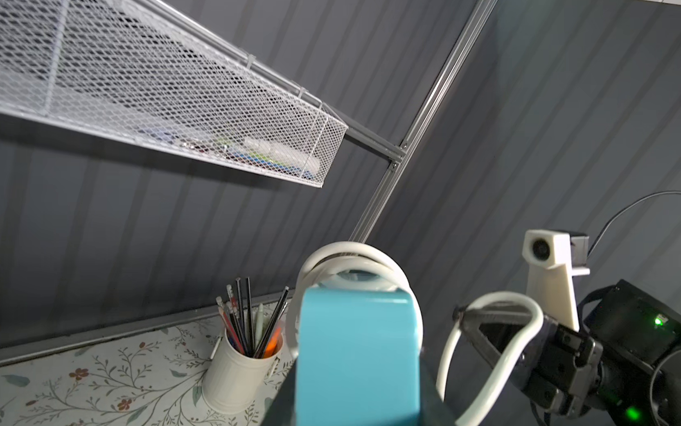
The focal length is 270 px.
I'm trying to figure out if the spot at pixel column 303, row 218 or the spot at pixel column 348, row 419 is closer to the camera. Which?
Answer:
the spot at pixel column 348, row 419
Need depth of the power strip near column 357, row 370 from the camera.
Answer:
around 3 inches
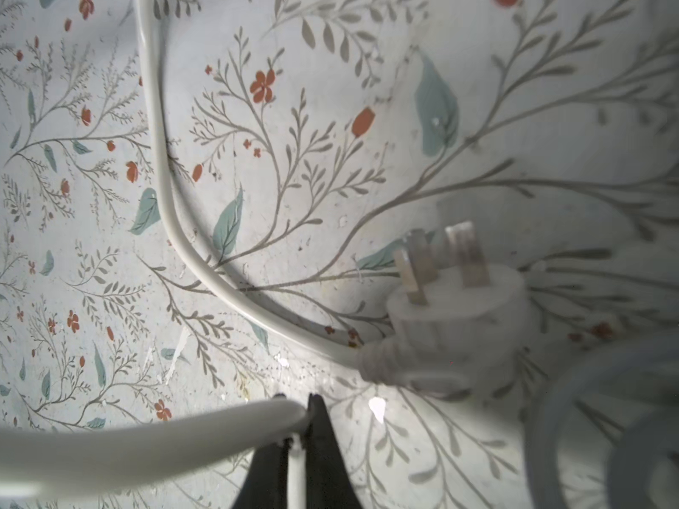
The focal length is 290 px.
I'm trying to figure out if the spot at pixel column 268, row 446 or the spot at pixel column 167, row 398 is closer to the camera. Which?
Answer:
the spot at pixel column 268, row 446
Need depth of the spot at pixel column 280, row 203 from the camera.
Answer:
around 5 inches
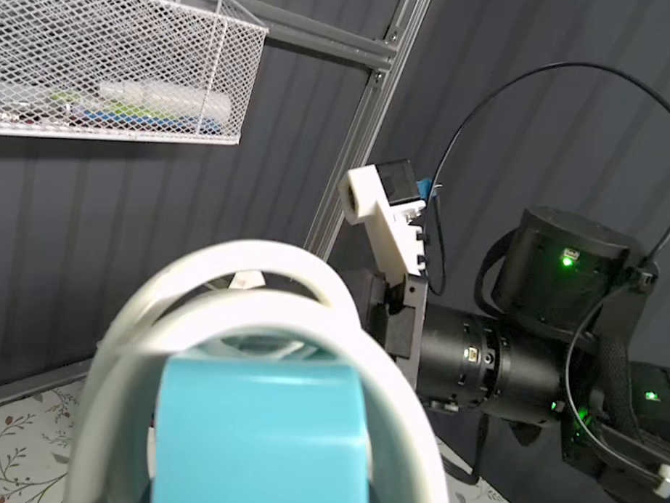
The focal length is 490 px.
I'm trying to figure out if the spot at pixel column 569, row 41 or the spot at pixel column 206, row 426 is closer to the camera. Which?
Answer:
the spot at pixel column 206, row 426
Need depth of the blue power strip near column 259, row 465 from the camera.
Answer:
around 3 inches
